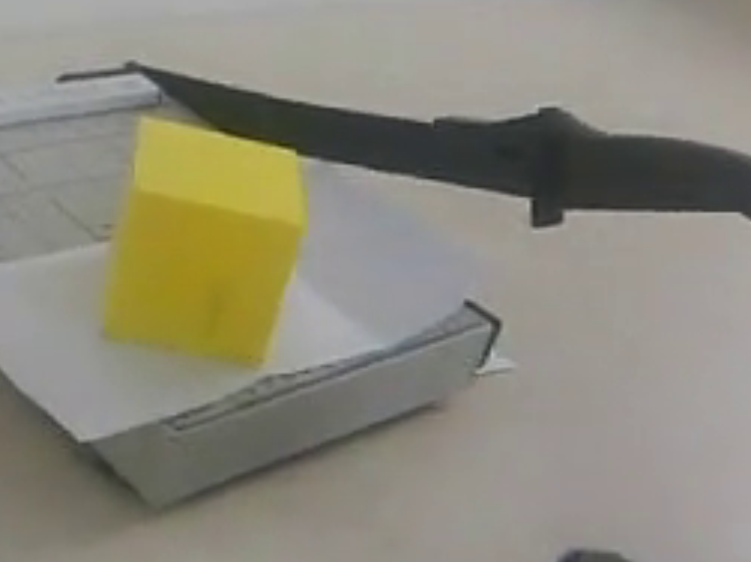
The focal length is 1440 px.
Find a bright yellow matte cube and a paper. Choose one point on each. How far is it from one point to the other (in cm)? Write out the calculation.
Bright yellow matte cube: at (207, 237), depth ≈ 49.1 cm
Paper: at (381, 282), depth ≈ 58.7 cm
Difference across the image ≈ 7.2 cm
Depth difference = 58.7 - 49.1 = 9.6 cm
Total distance = sqrt(difference across the image^2 + depth difference^2) = sqrt(7.2^2 + 9.6^2) = 12.0 cm
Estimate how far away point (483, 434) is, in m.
0.59
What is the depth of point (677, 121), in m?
0.96
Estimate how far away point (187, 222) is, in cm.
48.8
